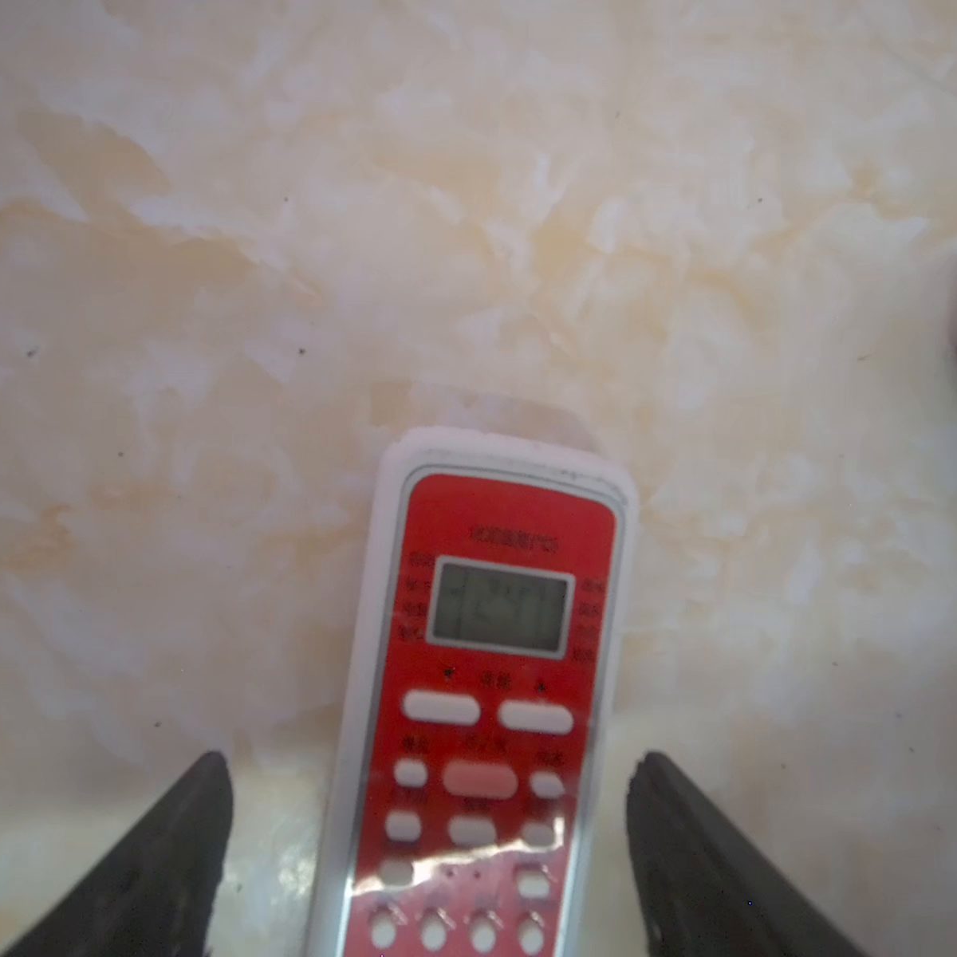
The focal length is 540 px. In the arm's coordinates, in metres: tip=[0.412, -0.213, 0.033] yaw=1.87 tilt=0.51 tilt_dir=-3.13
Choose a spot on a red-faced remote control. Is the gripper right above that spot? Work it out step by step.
Red-faced remote control: pixel (480, 706)
Where the gripper would land: (418, 768)
Gap right in the picture ≈ 0.012 m
Gap up in the picture ≈ 0.011 m
Picture right, in the arm's axes = (cos(yaw), sin(yaw)) = (cos(1.87), sin(1.87)) = (-0.295, 0.956)
Picture up, in the arm's axes = (-sin(yaw), cos(yaw)) = (-0.956, -0.295)
Move = gap right × picture right + gap up × picture up = 0.012 × (-0.295, 0.956) + 0.011 × (-0.956, -0.295) = (-0.014, 0.008) m
Target = tip + move = (0.412, -0.213) + (-0.014, 0.008) = (0.398, -0.205) m
Length of the move = √((-0.014)² + 0.008²) = 0.016 m
Lined up (within 0.02 m)? 0.016 < 0.02, so yes
